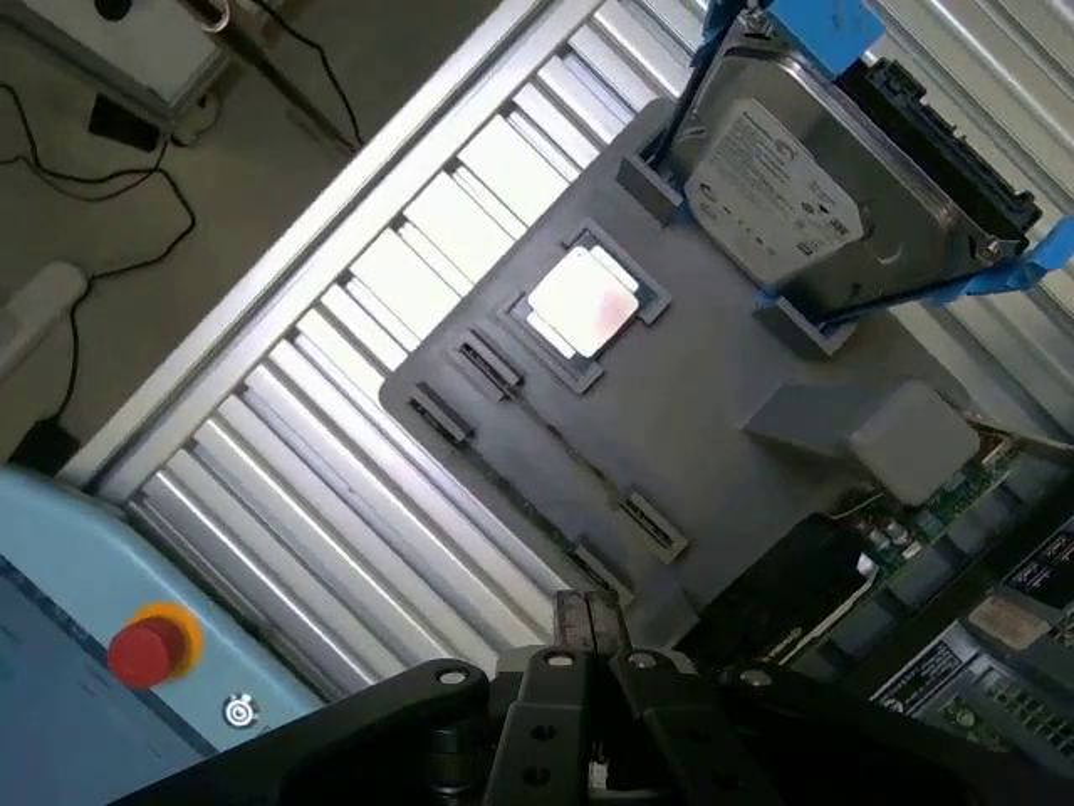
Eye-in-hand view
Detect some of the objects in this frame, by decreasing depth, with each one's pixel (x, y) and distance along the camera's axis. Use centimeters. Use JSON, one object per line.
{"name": "black plastic part", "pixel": [47, 445], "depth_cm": 127.9}
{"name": "black plastic part", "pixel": [109, 120], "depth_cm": 124.2}
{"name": "blue control box", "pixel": [78, 585], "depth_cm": 30.8}
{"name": "black plastic part", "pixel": [813, 570], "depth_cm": 26.8}
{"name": "green circuit board", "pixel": [893, 533], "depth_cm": 26.0}
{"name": "black plastic part", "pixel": [891, 98], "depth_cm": 17.4}

